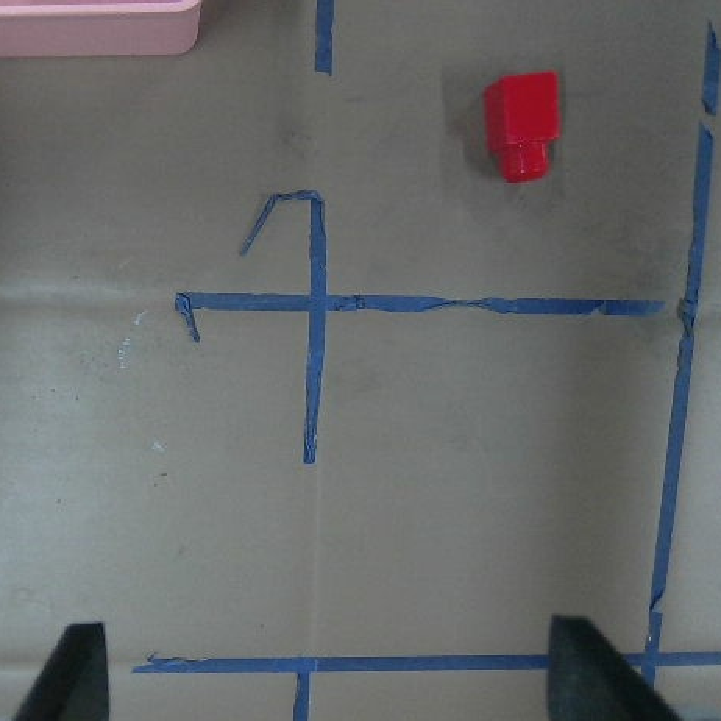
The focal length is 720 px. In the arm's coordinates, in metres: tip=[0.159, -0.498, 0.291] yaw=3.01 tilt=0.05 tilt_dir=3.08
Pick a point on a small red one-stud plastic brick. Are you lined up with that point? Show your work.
Small red one-stud plastic brick: pixel (520, 125)
Spot straight below the gripper: (269, 424)
Error right in the image ≈ 0.142 m
Error up in the image ≈ 0.174 m
Image right, in the arm's axes = (cos(yaw), sin(yaw)) = (cos(3.01), sin(3.01)) = (-0.991, 0.131)
Image up, in the arm's axes = (-sin(yaw), cos(yaw)) = (-0.131, -0.991)
Move = error right × image right + error up × image up = 0.142 × (-0.991, 0.131) + 0.174 × (-0.131, -0.991) = (-0.164, -0.154) m
Goal = tip + move = (0.159, -0.498) + (-0.164, -0.154) = (-0.005, -0.652) m
Distance to move = √((-0.164)² + (-0.154)²) = 0.225 m
Lined up (within 0.02 m)? 0.225 ≥ 0.02, so no
